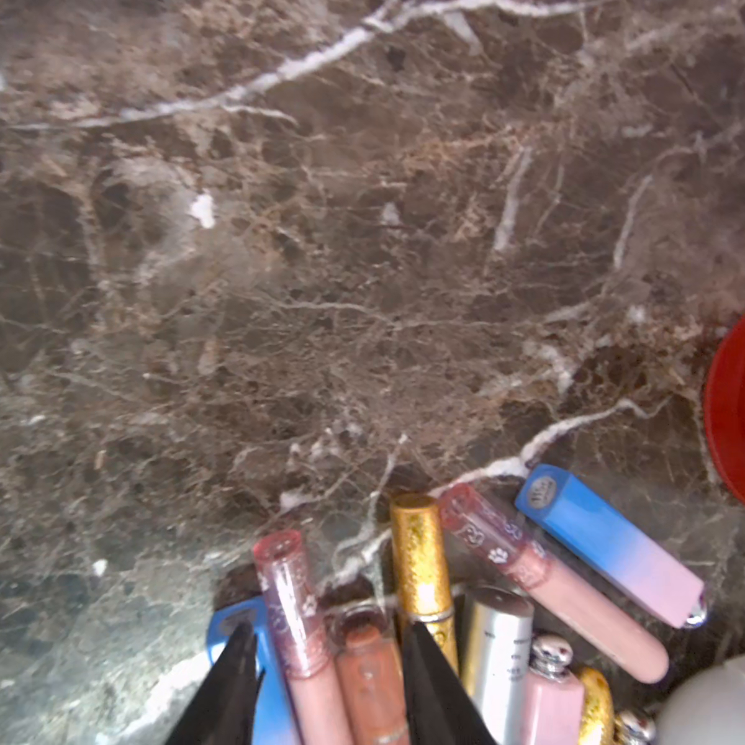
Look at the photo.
Input: How far is the fingertip position from the gold lipstick @ (418,544)?
Output: 5.8 cm
